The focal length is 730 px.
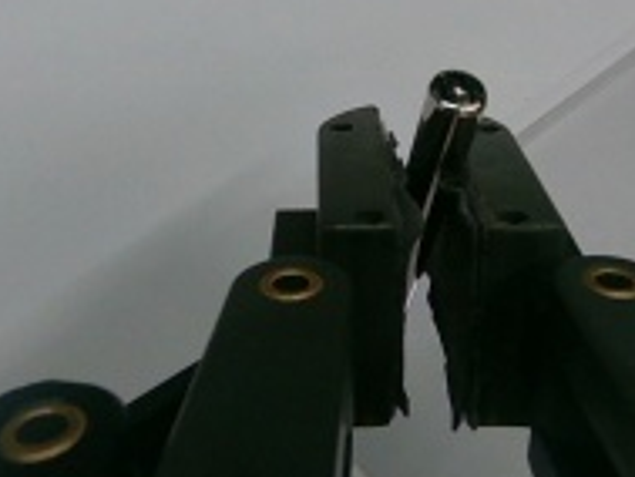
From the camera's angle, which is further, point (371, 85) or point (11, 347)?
point (371, 85)

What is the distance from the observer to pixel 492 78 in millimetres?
169

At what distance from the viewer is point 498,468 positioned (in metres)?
0.125

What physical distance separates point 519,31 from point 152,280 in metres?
0.111

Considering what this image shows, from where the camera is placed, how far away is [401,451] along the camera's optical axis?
4.85 inches

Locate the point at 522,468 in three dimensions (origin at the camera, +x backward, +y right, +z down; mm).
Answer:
(-125, 35, 39)

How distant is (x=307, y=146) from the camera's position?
0.149 m

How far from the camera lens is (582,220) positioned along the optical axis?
0.507ft

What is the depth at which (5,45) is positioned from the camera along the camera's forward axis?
14.6 centimetres

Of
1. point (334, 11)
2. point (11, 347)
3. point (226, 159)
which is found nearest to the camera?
point (11, 347)

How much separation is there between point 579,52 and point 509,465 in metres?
0.108

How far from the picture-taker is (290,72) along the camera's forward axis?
0.157 meters

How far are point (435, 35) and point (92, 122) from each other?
82mm

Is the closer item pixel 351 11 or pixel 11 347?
pixel 11 347

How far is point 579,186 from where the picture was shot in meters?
0.159

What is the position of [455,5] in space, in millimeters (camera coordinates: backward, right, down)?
(-179, 35, -59)

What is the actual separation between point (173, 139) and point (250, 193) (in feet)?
0.061
